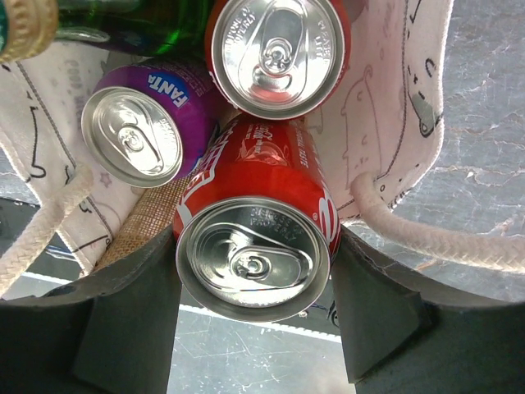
The red soda can at (257, 230) width? Answer in inches.
=> ~2.4 in
How far back from the lens is the red soda can at (257, 230)? Answer in inches.
=> ~4.1 in
Which is the more faraway one, the red beverage can at (277, 55) or the purple can at (152, 114)?
=> the purple can
Give me the longest visible dimension of the red soda can at (257, 230). Answer in inches.
=> ~3.3 in
